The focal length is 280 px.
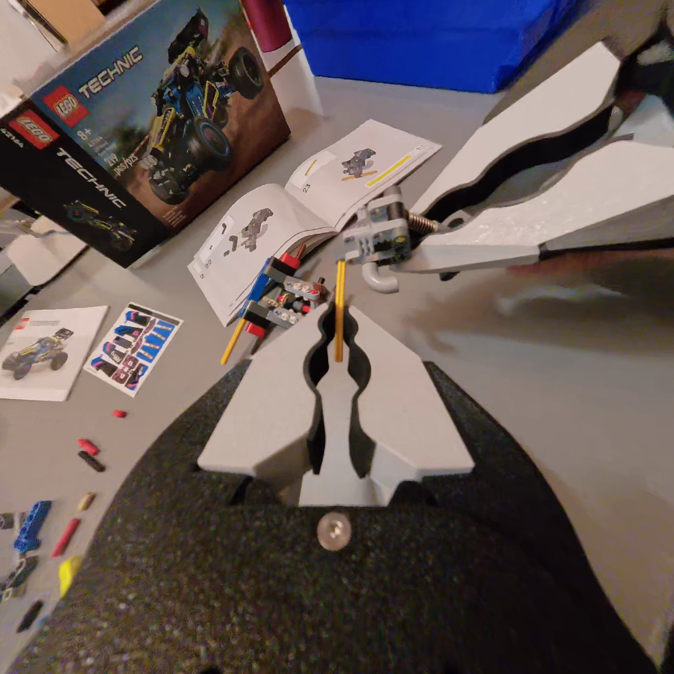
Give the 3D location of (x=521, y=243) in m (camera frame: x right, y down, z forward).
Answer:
(0.070, -0.036, 0.108)

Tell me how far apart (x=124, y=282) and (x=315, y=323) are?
0.32 m

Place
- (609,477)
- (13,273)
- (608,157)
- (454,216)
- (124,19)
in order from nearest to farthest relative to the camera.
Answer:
(608,157) → (609,477) → (454,216) → (124,19) → (13,273)

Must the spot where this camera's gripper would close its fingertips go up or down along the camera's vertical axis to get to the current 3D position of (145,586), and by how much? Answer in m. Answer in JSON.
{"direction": "down", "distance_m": 0.053}

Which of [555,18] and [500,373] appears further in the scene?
[555,18]

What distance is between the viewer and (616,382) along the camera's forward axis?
15.9 centimetres

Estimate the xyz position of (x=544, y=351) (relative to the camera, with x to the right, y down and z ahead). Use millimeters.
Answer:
(129, 9, 176)

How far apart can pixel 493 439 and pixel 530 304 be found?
15.7cm

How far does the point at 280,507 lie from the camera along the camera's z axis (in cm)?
5.3

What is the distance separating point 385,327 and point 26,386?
0.36 metres

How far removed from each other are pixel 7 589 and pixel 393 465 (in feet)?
1.01

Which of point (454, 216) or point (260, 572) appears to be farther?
point (454, 216)

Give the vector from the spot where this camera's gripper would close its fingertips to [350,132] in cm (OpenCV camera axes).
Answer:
(1.6, -22.2, 17.3)

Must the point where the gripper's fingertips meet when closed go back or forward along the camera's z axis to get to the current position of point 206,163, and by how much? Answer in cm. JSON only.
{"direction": "forward", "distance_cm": 15.5}

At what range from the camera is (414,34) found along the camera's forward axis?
0.927 ft

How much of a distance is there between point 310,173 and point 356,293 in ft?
0.52

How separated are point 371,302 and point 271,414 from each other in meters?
0.16

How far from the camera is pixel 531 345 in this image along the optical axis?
17.9cm

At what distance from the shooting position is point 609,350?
6.55 inches

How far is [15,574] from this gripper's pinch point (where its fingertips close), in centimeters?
29.5

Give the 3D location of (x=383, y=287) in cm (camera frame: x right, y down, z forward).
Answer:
(2.2, -2.3, 13.0)

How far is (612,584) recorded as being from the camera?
0.13 metres

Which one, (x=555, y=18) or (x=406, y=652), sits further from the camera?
(x=555, y=18)

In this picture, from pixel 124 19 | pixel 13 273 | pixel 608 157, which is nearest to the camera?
pixel 608 157

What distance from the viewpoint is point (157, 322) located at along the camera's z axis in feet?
0.92

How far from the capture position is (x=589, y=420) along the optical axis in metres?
0.15
